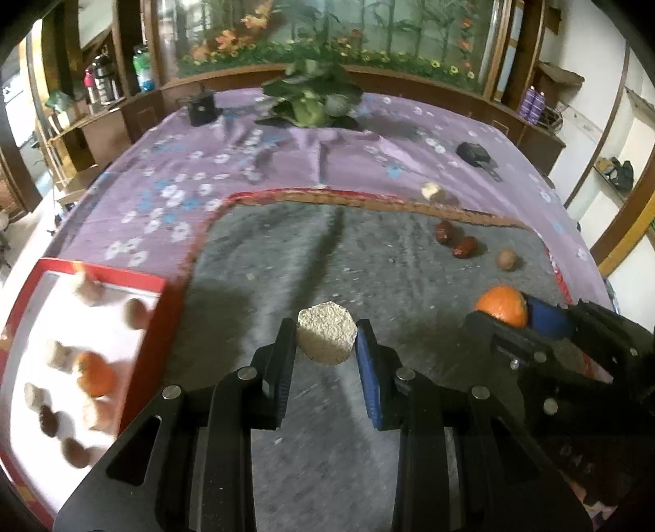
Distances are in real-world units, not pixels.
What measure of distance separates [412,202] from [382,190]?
0.118ft

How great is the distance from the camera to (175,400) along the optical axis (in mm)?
61

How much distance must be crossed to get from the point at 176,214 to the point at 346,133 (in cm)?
26.0

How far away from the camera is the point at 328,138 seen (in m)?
0.333

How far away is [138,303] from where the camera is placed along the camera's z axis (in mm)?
146

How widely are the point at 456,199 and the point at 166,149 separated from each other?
1.491 ft

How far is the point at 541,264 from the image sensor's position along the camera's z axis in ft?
0.705

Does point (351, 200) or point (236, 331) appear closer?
point (236, 331)

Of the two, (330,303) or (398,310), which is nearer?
(330,303)

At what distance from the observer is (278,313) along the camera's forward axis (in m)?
0.171

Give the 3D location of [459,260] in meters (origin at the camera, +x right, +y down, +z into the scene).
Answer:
(0.127, -0.006, 0.214)

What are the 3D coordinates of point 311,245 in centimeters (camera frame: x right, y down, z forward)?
(-1.1, -1.8, 20.7)

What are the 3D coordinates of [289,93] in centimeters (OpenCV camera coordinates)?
(-5.3, -26.6, 31.6)

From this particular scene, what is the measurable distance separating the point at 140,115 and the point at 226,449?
159.7cm

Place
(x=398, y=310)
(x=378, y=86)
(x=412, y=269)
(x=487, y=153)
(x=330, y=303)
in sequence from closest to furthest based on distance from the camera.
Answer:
(x=330, y=303)
(x=398, y=310)
(x=412, y=269)
(x=487, y=153)
(x=378, y=86)

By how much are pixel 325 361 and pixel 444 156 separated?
0.376 meters

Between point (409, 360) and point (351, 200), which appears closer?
point (409, 360)

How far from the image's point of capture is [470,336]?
0.555ft

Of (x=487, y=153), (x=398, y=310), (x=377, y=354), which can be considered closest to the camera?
(x=377, y=354)

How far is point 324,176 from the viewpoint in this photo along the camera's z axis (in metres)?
0.280

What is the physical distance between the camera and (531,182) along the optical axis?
13.29 inches

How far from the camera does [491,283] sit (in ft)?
0.658

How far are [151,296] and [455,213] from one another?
0.994ft
